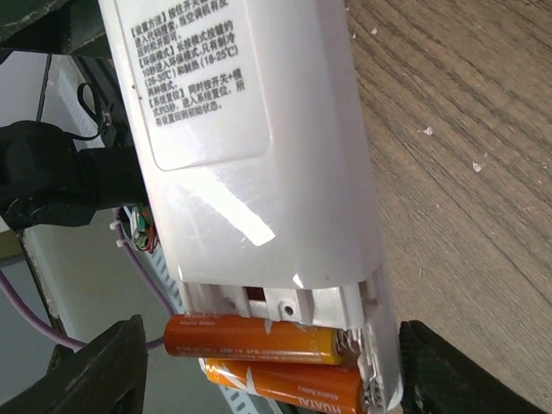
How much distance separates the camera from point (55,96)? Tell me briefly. 59.4 cm.
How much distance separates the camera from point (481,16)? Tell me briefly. 19.5 cm.
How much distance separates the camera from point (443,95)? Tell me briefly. 21.4 cm.
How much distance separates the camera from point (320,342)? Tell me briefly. 8.3 cm.
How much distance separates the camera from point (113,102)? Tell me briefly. 45.3 cm.
